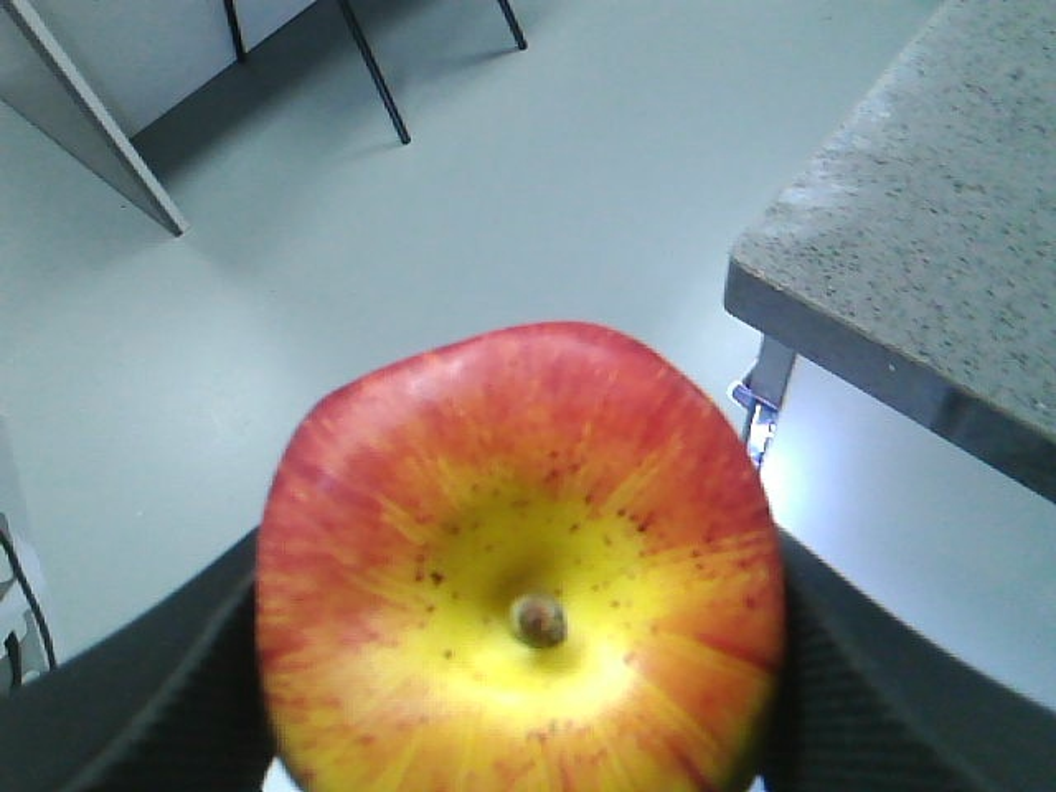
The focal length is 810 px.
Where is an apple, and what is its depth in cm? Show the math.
Pixel: (518, 560)
Opposite edges: (259, 556), (779, 556)
Size in pixels = 779 − 259 = 520 px
Actual size ≈ 6.1 cm
Distance = focal length × actual size ÷ size in pixels = 810 × 6.1 ÷ 520 = 9.5 cm
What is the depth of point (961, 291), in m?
0.349
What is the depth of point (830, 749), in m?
0.081
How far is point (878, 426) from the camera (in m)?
0.390
